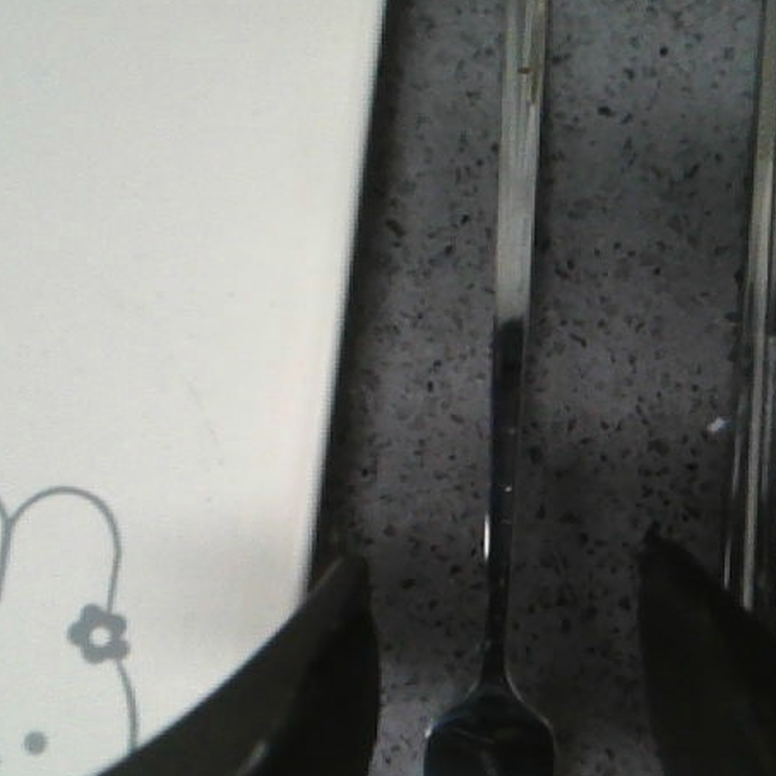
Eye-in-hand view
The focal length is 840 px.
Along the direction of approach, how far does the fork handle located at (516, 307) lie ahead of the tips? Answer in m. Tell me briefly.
0.07 m in the pointing direction.

